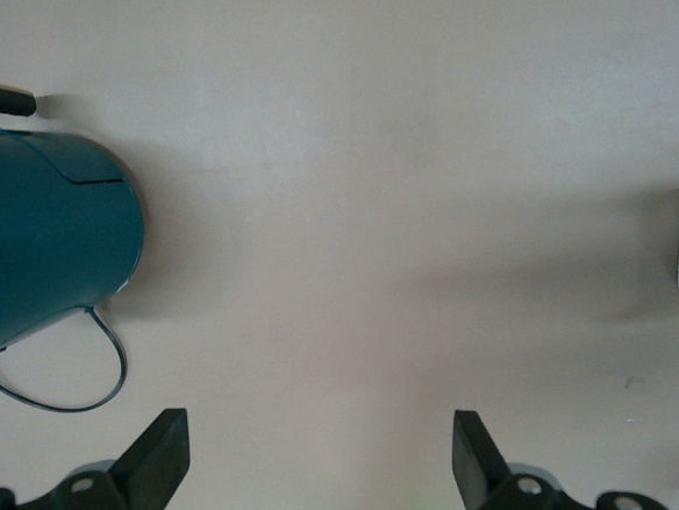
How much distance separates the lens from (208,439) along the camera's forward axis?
2.174 ft

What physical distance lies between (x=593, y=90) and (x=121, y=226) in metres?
0.599

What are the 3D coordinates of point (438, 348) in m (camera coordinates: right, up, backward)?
(0.137, -0.129, -0.614)

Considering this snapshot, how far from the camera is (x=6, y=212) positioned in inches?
15.47

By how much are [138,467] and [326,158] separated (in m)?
0.498

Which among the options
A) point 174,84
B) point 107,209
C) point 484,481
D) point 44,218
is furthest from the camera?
point 174,84

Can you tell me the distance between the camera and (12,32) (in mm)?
577

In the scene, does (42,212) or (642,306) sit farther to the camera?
(642,306)

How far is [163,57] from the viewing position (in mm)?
571

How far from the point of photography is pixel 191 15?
22.04 inches

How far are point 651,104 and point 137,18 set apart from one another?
638 millimetres

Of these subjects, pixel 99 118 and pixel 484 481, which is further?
pixel 99 118

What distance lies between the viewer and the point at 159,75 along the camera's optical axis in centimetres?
57.5

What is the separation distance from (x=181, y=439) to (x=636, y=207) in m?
0.611

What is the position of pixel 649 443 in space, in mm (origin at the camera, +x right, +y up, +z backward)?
(442, -268, -619)

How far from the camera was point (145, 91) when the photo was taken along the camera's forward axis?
58.0cm

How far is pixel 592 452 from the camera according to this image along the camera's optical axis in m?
0.628

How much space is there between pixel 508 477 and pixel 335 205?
1.639ft

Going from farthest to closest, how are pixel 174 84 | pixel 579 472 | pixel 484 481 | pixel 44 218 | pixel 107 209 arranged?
pixel 579 472 → pixel 174 84 → pixel 107 209 → pixel 44 218 → pixel 484 481

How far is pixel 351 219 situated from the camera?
1.939ft

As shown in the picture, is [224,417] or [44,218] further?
[224,417]

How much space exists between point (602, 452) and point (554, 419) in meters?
0.090

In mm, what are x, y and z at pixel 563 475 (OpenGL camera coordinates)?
(328, -323, -637)
